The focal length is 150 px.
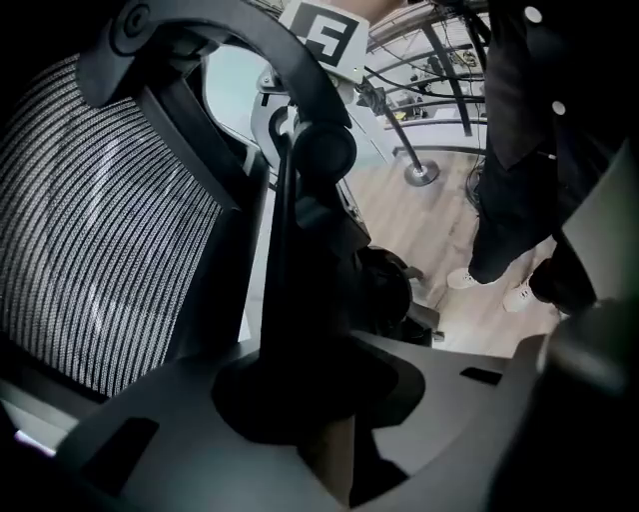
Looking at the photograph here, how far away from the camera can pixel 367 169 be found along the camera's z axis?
1.439 meters

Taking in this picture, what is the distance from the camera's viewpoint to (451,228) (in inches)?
29.93

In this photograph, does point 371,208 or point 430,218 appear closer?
point 430,218

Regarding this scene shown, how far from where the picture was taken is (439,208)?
84.3cm

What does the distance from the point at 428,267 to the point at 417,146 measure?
108.1 centimetres

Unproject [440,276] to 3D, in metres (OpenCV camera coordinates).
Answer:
(0.726, 0.124, 0.752)

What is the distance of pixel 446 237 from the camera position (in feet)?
2.543

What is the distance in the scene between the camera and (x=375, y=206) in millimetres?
1253

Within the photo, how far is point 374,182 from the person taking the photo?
1.330m

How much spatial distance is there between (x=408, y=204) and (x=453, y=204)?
1.076ft

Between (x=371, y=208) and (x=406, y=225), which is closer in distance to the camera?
(x=406, y=225)

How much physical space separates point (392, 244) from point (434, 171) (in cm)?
67.1

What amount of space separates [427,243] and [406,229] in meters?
0.189

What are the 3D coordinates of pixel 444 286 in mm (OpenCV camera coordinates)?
(733, 179, 720)

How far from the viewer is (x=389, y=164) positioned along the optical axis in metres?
1.246

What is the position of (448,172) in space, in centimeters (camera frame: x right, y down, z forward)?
(95.2, -61.2, 81.7)

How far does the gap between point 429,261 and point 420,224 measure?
10.76 inches

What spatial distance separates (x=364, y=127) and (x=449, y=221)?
1.006m

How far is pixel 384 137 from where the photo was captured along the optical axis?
1.109 meters

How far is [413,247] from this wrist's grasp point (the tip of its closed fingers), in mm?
1040

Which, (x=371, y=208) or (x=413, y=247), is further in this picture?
(x=371, y=208)

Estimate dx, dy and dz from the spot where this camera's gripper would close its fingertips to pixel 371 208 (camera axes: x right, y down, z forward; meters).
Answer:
(0.467, -0.478, 1.168)

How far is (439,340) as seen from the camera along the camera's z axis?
64.3 cm
